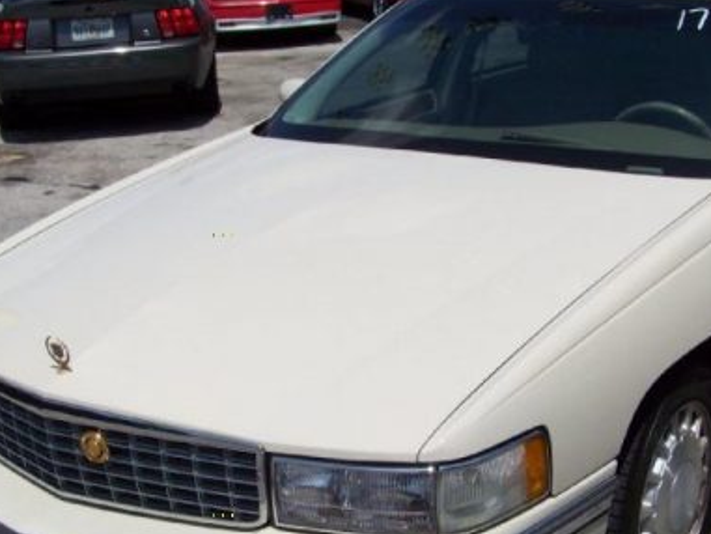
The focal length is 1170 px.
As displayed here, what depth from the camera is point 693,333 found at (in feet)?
9.03

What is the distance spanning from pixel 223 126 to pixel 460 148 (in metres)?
6.59

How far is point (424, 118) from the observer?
3.79 m

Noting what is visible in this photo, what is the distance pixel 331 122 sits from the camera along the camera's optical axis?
3976mm

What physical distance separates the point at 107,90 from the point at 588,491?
762 cm

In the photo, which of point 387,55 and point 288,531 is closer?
point 288,531

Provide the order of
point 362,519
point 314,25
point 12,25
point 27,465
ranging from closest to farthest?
point 362,519 < point 27,465 < point 12,25 < point 314,25

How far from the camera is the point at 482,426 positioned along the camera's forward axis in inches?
89.1

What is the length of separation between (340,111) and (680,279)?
1618 mm

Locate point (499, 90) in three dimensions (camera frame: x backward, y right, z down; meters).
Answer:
(-3.72, 0.46, -0.56)

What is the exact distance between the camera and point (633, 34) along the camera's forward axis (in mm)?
3605

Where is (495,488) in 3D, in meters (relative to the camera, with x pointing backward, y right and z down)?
(-2.31, 0.28, 0.44)

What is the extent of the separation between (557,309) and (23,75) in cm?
759

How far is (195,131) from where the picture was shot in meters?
9.75

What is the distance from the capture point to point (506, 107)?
3.66 m

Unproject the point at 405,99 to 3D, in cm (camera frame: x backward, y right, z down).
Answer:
(-392, 17, -56)

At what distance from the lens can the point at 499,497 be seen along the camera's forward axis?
2317 millimetres

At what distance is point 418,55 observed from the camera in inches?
160

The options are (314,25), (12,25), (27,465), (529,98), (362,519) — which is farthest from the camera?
(314,25)

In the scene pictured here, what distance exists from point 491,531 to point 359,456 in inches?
12.3

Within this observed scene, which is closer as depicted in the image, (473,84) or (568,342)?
(568,342)

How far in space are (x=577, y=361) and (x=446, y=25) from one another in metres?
1.94

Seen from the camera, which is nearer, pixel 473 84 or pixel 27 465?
pixel 27 465
